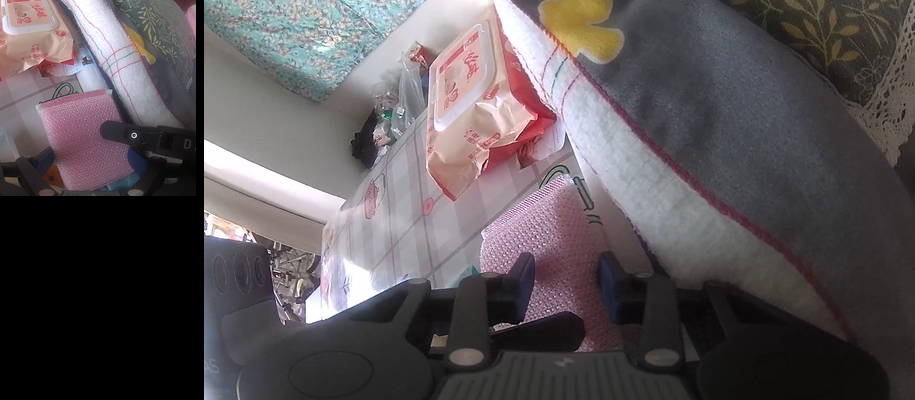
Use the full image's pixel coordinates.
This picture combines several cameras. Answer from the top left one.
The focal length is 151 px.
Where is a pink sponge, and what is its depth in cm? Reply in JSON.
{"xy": [84, 138], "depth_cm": 14.8}
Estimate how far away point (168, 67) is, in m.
0.20
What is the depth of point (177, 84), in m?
0.20
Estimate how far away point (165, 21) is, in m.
0.24
